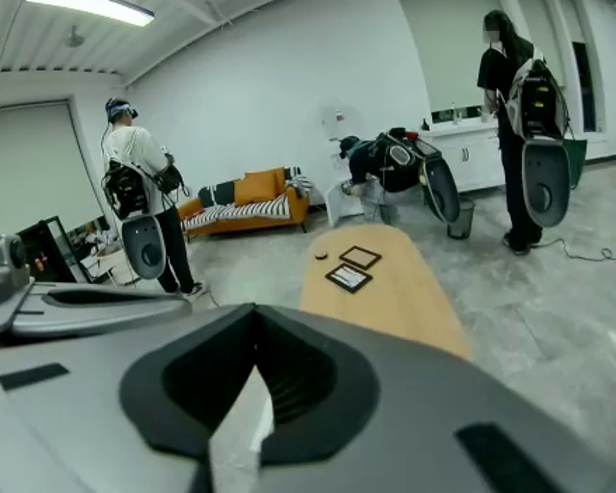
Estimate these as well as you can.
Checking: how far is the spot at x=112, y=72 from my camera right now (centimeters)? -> Around 156.1 cm.
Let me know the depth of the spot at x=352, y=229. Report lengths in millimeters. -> Around 1167 mm.
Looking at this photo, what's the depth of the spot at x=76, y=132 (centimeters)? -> Around 145.4 cm.
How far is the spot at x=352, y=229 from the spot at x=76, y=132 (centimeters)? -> Around 344.4 cm.
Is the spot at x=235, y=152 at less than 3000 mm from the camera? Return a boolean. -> True
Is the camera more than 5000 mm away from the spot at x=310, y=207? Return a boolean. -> False
